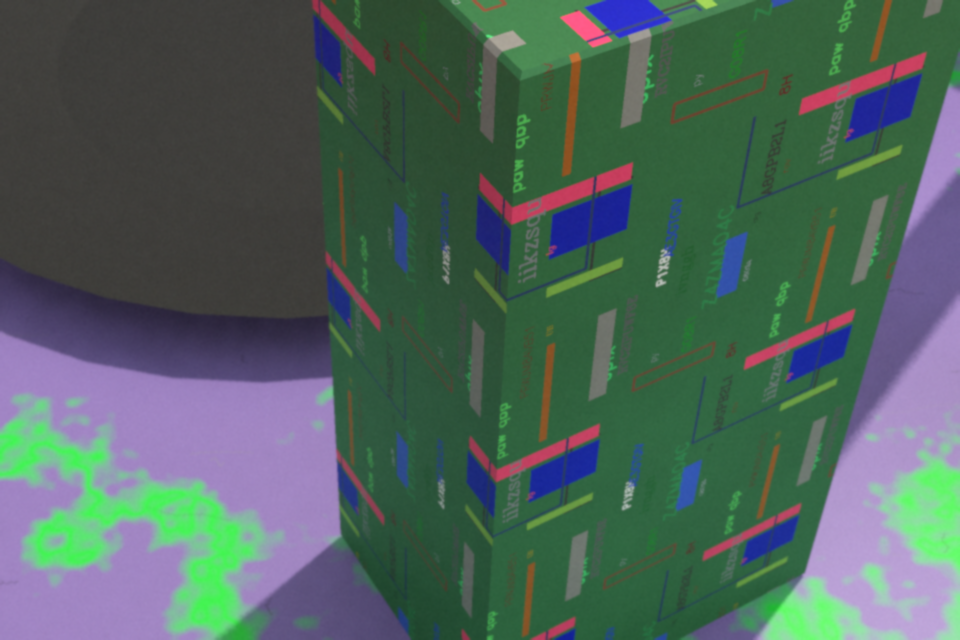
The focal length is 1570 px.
I'd like the distance from the camera to point 209,184.
45.5cm
What depth does the camera see point 948,71 at?
26.6cm
Estimate how far from the lens point 341,379 is.
32.8cm
Point 539,399 nearer to the lens than point 938,367? (yes/no)
yes
camera to point 495,245 distance pls
23.8cm
How far back from the lens is point 375,148?
26.6cm
